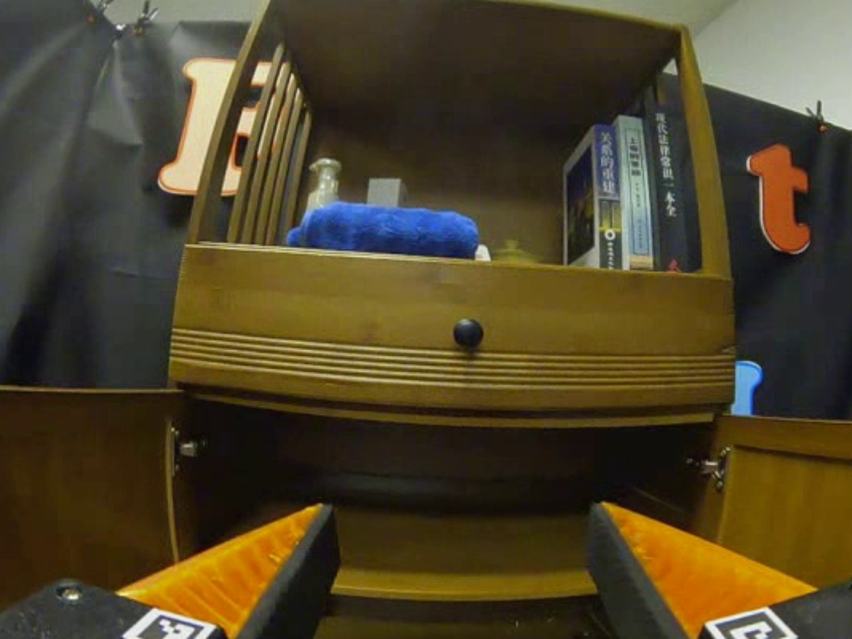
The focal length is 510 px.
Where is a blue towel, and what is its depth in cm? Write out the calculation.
Location: (342, 227)
Edge pixels: (300, 223), (477, 235)
Size in pixels = √((477 - 300)² + (235 - 223)²) = 177 px
True size ≈ 17.1 cm
Distance from the camera = focal length × true size / size in pixels = 510 × 17.1 / 177 = 49.3 cm
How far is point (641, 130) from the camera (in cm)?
62.1
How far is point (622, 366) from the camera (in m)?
0.435
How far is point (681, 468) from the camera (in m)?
0.488
